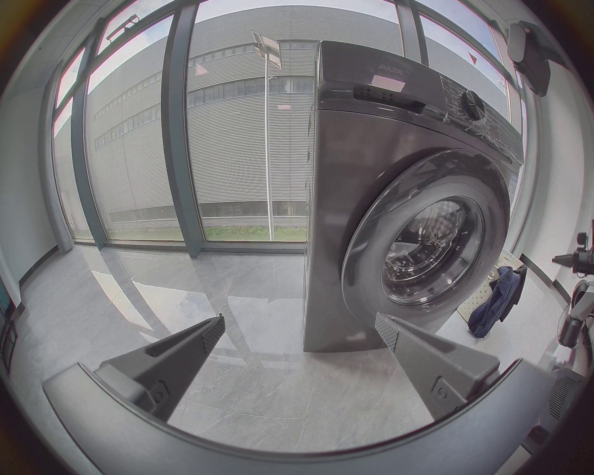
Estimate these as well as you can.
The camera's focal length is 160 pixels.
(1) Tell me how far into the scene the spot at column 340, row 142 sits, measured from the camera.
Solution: About 8.3 inches.
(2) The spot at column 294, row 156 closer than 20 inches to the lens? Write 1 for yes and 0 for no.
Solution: 0
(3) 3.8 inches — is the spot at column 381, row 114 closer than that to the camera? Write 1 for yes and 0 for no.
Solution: 0
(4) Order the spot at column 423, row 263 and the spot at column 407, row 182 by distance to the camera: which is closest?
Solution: The spot at column 407, row 182.
